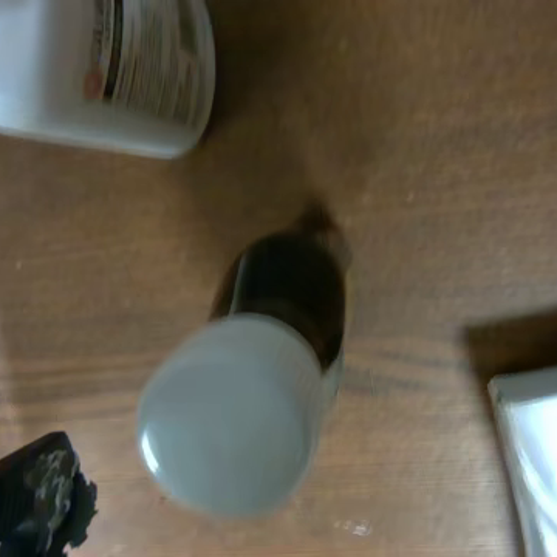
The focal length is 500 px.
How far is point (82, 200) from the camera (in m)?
0.192
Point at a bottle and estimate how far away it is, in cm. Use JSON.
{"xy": [75, 71], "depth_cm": 9.6}
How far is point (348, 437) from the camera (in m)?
0.198
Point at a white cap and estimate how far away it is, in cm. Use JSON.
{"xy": [232, 395], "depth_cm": 7.7}
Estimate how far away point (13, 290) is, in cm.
20.2
